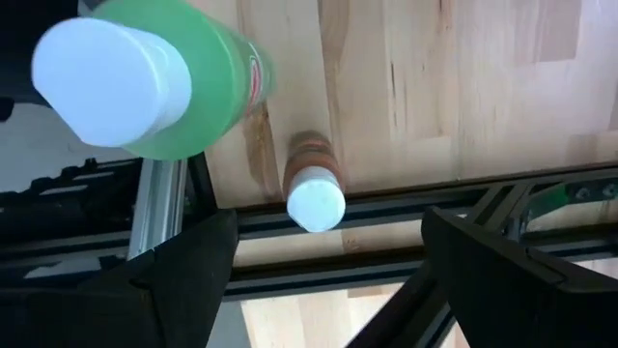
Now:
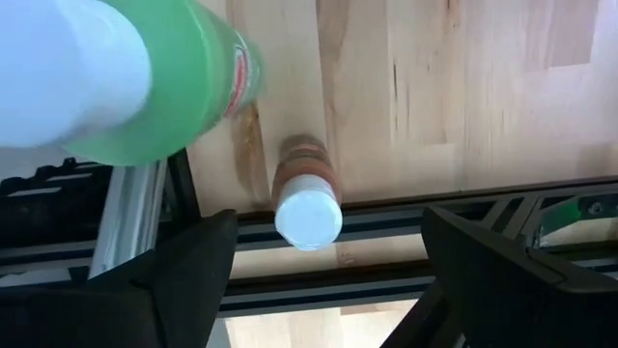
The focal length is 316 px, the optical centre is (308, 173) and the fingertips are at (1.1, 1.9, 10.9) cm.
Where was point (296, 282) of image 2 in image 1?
[306, 267]
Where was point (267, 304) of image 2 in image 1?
[279, 288]
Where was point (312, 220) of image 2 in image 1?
[318, 208]
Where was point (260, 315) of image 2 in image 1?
[272, 298]
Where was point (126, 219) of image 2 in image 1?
[156, 211]
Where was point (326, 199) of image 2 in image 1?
[331, 188]
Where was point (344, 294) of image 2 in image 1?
[350, 277]
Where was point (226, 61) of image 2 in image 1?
[245, 72]
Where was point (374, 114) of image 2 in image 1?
[374, 111]
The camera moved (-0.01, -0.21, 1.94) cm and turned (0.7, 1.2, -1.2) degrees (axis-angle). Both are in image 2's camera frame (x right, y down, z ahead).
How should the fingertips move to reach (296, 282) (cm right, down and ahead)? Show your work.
Match in image 1: (306, 267)
Lens distortion: small
With the camera's turn undone = (306, 267) rotated by (-0.7, -1.2, 1.2) degrees = (297, 271)
Parallax in y = 271 - 282 = -11 px
Pixels from centre = 271 - 173 = 98 px
Depth = (focal length × move down - pixels from centre × move ahead) / parallax = (316 × (-0.21) - 98 × 1.94) / (-11) = (-66.36 - 190.12) / (-11) = -256.48 / (-11) = 23.3 cm
Right of the camera = (x - centre x) × depth / focal length = (296 - 308) × 23.3 / 316 = -0.9 cm
Down from the camera = (y - centre y) × depth / focal length = (282 - 173) × 23.3 / 316 = 8.0 cm
From the fingertips = (right, down, depth) - fingertips = (-0.9, 8.0, 23.3) - (1.1, 1.9, 10.9) = (-2.0, 6.1, 12.4) cm
Between the fingers? no
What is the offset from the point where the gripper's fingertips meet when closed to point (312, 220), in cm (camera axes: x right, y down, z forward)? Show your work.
Match in image 1: (318, 208)
Lens distortion: small
With the camera's turn undone = (318, 208) rotated by (-0.7, -1.2, 1.2) degrees = (311, 212)
Parallax in y = 212 - 220 = -8 px, too small to triangulate
Estimated depth ≈ 12.4 cm
Right of the camera = (x - centre x) × depth / focal length = (312 - 308) × 12.4 / 316 = 0.2 cm
Down from the camera = (y - centre y) × depth / focal length = (220 - 173) × 12.4 / 316 = 1.8 cm
From the fingertips = (right, down, depth) - fingertips = (0.2, 1.8, 12.4) - (1.1, 1.9, 10.9) = (-0.9, -0.1, 1.5) cm
Between the fingers? maybe
